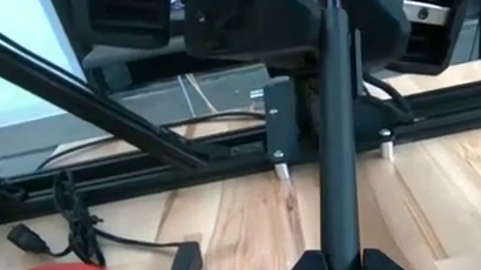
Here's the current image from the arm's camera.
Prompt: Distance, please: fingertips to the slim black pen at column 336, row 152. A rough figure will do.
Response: 3 cm

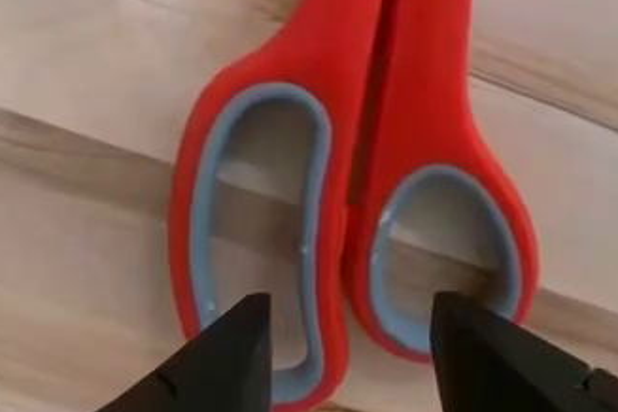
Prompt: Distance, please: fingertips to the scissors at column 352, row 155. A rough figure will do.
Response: 3 cm

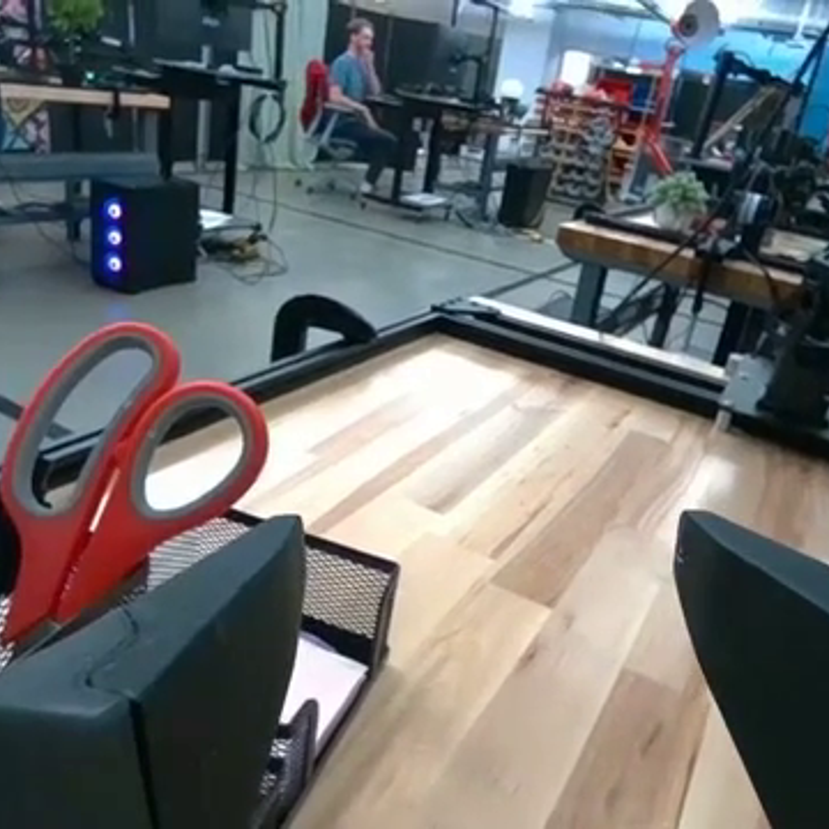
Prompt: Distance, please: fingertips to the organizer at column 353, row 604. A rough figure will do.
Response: 24 cm

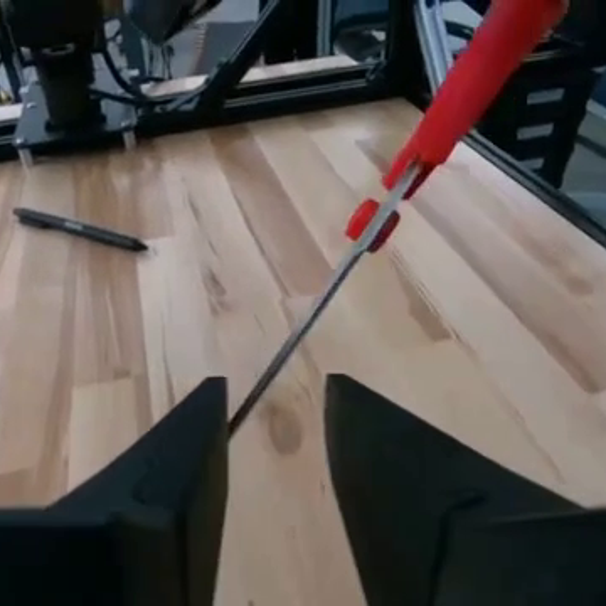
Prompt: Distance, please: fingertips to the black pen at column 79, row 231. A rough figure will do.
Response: 37 cm

